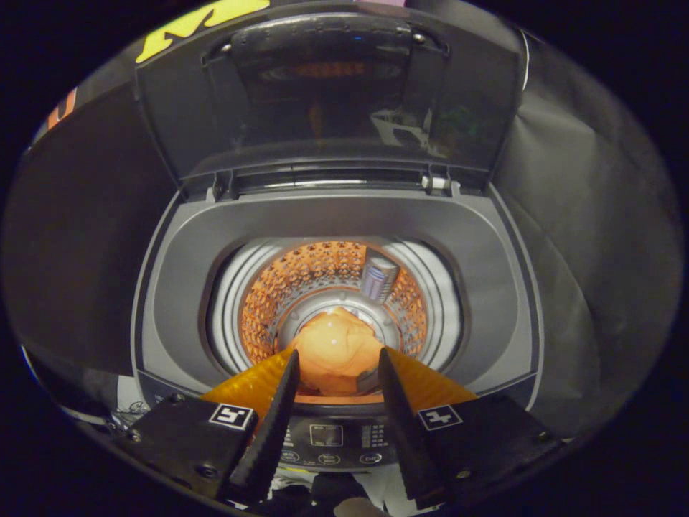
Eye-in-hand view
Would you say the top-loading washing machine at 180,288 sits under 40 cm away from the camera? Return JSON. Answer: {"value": true}
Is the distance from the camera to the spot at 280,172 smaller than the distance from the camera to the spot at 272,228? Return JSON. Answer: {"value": true}
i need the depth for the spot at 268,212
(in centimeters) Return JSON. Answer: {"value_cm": 22.1}
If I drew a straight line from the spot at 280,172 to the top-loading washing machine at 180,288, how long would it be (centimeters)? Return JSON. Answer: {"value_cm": 16.6}
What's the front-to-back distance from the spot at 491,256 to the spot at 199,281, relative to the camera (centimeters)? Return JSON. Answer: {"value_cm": 2.8}
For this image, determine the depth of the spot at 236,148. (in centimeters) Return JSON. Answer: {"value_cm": 18.1}
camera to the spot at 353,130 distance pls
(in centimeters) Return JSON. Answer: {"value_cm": 17.4}
